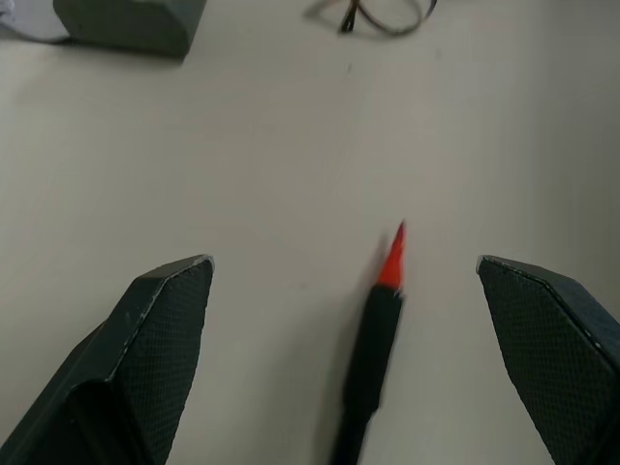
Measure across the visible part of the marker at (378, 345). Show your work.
Actual size ≈ 1.2 cm
Edges: (356, 340), (392, 348)
Size in the image = √((392 - 356)² + (348 - 340)²) = 37 px
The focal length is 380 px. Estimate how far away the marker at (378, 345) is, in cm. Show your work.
Distance from the camera = focal length · actual size / size in the image = 380 · 1.2 / 37 = 12.3 cm
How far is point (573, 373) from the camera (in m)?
0.064
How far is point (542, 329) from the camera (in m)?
0.074
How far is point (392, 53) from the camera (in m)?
0.188
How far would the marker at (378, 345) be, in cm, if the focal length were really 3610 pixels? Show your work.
Distance from the camera = focal length · actual size / size in the image = 3610 · 1.2 / 37 = 117.1 cm
